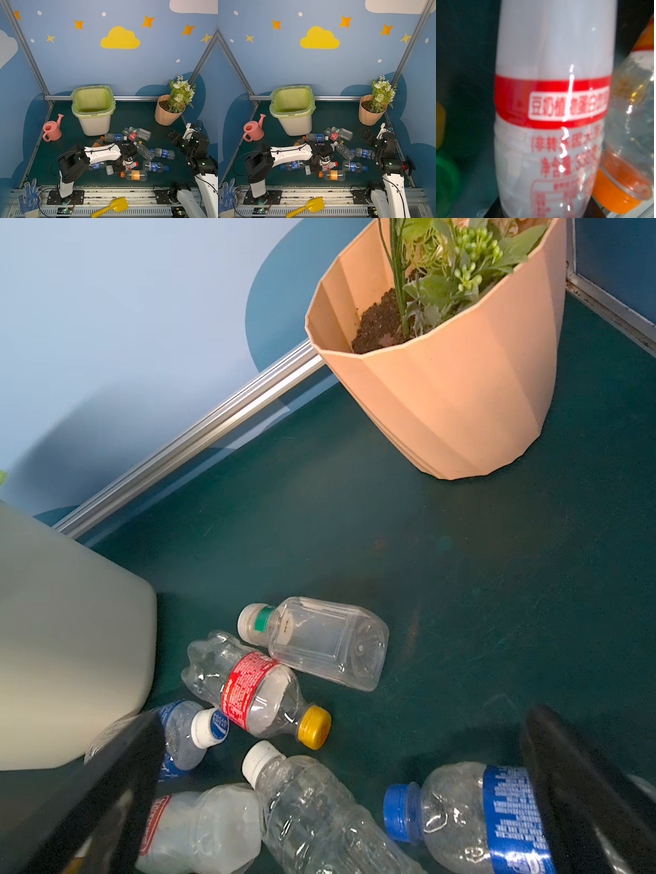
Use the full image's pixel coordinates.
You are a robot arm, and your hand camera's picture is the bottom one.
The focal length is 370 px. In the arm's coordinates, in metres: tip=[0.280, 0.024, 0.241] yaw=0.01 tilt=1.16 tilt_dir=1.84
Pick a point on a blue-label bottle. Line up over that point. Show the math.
Blue-label bottle: at (476, 819)
Spot straight below the gripper: (482, 770)
Gap right in the image ≈ -0.006 m
Gap up in the image ≈ -0.023 m
Image right, in the arm's axes = (cos(yaw), sin(yaw)) = (cos(0.01), sin(0.01)) = (1.000, 0.010)
Image up, in the arm's axes = (-sin(yaw), cos(yaw)) = (-0.010, 1.000)
Move = gap right × image right + gap up × image up = -0.006 × (1.000, 0.010) + (-0.023) × (-0.010, 1.000) = (-0.006, -0.023) m
New position = tip + move = (0.280, 0.024) + (-0.006, -0.023) = (0.274, 0.001) m
Length of the move = √((-0.006)² + (-0.023)²) = 0.024 m
Lined up to begin with (within 0.02 m)? 0.024 ≥ 0.02, so no
